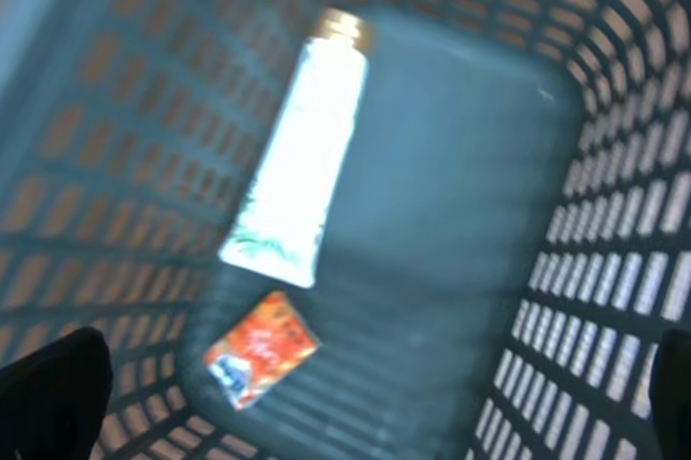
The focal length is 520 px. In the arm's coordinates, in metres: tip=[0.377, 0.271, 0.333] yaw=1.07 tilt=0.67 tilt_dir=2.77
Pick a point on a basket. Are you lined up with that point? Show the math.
Basket: pixel (612, 23)
Spot straight below the gripper: (406, 301)
Offset right in the picture ~ 0.128 m
Offset up in the picture ~ 0.170 m
Picture right, in the arm's axes = (cos(yaw), sin(yaw)) = (cos(1.07), sin(1.07)) = (0.480, 0.877)
Picture up, in the arm's axes = (-sin(yaw), cos(yaw)) = (-0.877, 0.480)
Move = offset right * picture right + offset up * picture up = 0.128 * (0.480, 0.877) + 0.170 * (-0.877, 0.480) = (-0.088, 0.194) m
Goal = tip + move = (0.377, 0.271) + (-0.088, 0.194) = (0.289, 0.465) m
Distance to move = sqrt((-0.088)**2 + 0.194**2) = 0.213 m
Lined up (within 0.02 m)? 0.213 >= 0.02, so no
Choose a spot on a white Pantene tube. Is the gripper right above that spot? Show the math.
White Pantene tube: pixel (271, 244)
Spot straight below the gripper: (406, 301)
Offset right in the picture ~ -0.104 m
Offset up in the picture ~ 0.041 m
Picture right, in the arm's axes = (cos(yaw), sin(yaw)) = (cos(1.07), sin(1.07)) = (0.480, 0.877)
Picture up, in the arm's axes = (-sin(yaw), cos(yaw)) = (-0.877, 0.480)
Move = offset right * picture right + offset up * picture up = -0.104 * (0.480, 0.877) + 0.041 * (-0.877, 0.480) = (-0.086, -0.072) m
Goal = tip + move = (0.377, 0.271) + (-0.086, -0.072) = (0.291, 0.199) m
Distance to move = sqrt((-0.086)**2 + (-0.072)**2) = 0.112 m
Lined up (within 0.02 m)? 0.112 >= 0.02, so no
